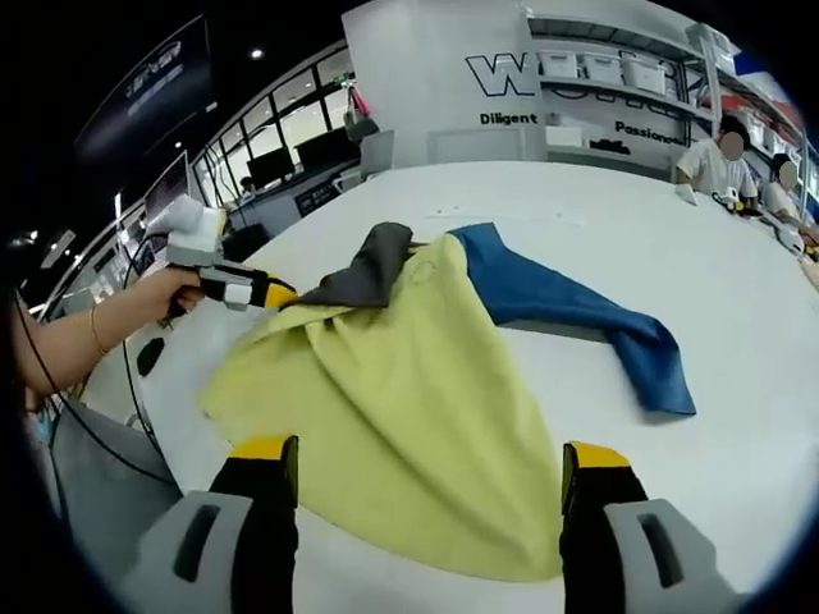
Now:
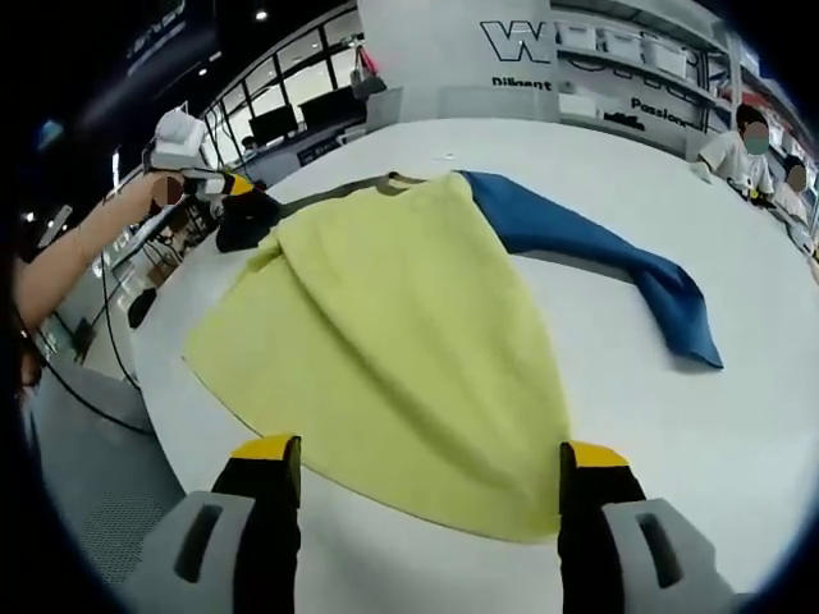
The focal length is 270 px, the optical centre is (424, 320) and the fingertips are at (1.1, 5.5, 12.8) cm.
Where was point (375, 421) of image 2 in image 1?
[381, 480]
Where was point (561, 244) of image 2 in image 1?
[542, 313]
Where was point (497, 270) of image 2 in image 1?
[486, 345]
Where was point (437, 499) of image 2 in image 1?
[438, 545]
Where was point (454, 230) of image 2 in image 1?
[450, 303]
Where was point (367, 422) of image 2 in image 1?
[374, 481]
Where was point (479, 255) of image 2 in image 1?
[471, 329]
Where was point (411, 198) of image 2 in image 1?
[413, 269]
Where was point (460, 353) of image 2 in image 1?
[456, 424]
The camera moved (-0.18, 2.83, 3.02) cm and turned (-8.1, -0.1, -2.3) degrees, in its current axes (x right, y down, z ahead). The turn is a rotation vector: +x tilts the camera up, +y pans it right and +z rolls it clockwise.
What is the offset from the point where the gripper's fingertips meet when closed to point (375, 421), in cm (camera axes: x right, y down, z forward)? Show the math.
In image 1: (381, 480)
Lens distortion: too large to triangulate
Depth ≈ 13.6 cm
Right of the camera ≈ -2.6 cm
Down from the camera ≈ 5.4 cm
From the fingertips = (right, down, depth) − fingertips = (-2.6, 5.4, 13.6) − (1.1, 5.5, 12.8) = (-3.7, -0.1, 0.8) cm
Would closing now pinch that exact spot? maybe
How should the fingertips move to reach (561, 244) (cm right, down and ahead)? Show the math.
In image 1: (542, 313)
Lens distortion: too large to triangulate
Depth ≈ 19.4 cm
Right of the camera ≈ 11.1 cm
Down from the camera ≈ -6.2 cm
From the fingertips = (right, down, depth) − fingertips = (11.1, -6.2, 19.4) − (1.1, 5.5, 12.8) = (10.0, -11.7, 6.6) cm
Would closing now pinch that exact spot? no
